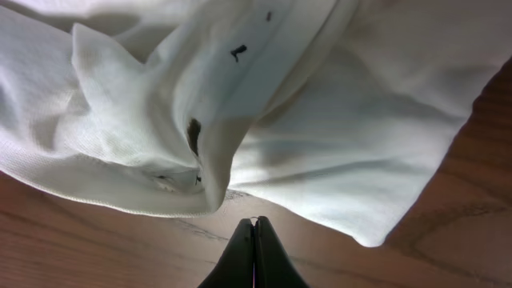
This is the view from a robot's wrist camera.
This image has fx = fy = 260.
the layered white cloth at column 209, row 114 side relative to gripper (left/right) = Left.
